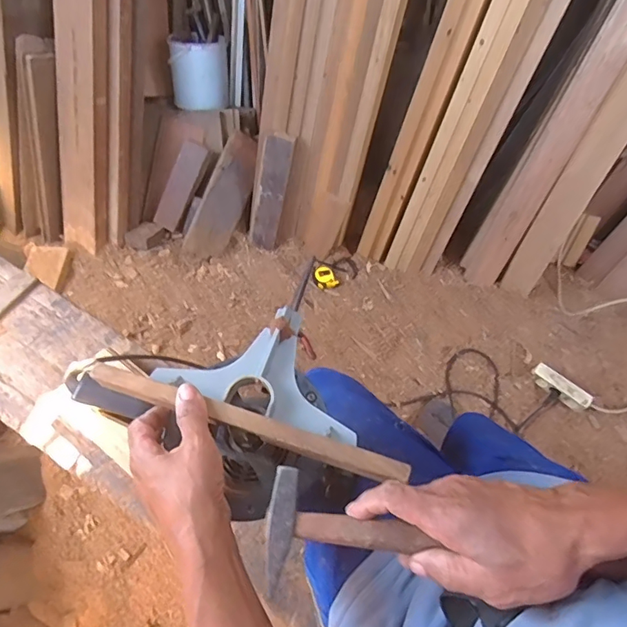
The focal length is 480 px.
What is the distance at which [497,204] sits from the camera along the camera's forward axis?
1.354m

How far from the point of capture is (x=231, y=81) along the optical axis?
1493mm

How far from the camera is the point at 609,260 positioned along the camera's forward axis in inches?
59.02

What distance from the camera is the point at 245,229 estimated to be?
149.1 centimetres

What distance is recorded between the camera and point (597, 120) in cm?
115.9

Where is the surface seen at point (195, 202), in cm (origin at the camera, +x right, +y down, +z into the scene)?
(-36.1, -33.8, 146.2)

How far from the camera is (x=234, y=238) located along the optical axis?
4.891ft

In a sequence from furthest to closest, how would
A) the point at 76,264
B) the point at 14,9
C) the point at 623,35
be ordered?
the point at 76,264, the point at 14,9, the point at 623,35

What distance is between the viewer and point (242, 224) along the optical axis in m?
1.481

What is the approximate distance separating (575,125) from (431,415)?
810 mm

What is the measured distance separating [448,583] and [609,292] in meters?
1.433

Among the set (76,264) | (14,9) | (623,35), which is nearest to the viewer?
(623,35)

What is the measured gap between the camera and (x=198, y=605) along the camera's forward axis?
0.343m

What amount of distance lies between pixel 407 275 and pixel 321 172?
1.378 feet

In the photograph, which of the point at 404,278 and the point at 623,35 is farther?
the point at 404,278

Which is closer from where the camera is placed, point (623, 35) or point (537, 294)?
point (623, 35)

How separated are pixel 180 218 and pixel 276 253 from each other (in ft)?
1.022

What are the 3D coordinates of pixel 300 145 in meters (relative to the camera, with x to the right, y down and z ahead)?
(-0.034, -0.452, 1.291)

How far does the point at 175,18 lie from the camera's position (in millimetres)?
1433

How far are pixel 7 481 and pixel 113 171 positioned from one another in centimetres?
80.9

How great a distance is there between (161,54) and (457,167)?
0.933m

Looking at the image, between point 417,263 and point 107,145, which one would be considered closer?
point 107,145

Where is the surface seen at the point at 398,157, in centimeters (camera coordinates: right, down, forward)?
(23.0, -42.2, 129.6)
